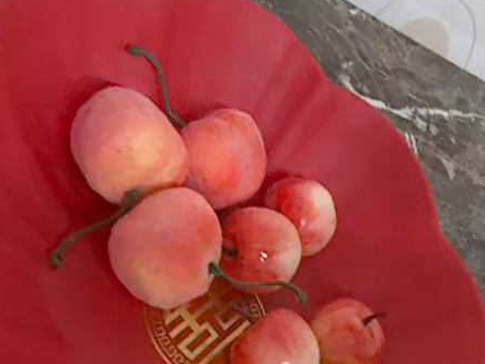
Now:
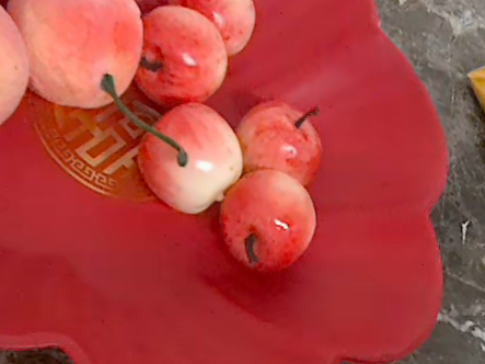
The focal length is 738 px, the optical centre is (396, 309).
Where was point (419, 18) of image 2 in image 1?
[466, 190]
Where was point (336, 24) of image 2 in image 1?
[404, 227]
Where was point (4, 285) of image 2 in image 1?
out of view
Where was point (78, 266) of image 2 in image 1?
out of view
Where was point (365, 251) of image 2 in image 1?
out of view
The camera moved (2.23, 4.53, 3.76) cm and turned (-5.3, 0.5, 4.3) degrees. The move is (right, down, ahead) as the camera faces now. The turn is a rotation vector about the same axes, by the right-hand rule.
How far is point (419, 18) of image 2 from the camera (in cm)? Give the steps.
Match in image 1: (466, 190)
Lens distortion: small, but non-square pixels can throw off triangulation
Depth ≈ 46.9 cm
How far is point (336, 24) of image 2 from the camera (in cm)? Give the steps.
Match in image 1: (404, 227)
Lens distortion: small, but non-square pixels can throw off triangulation
Depth ≈ 33.0 cm
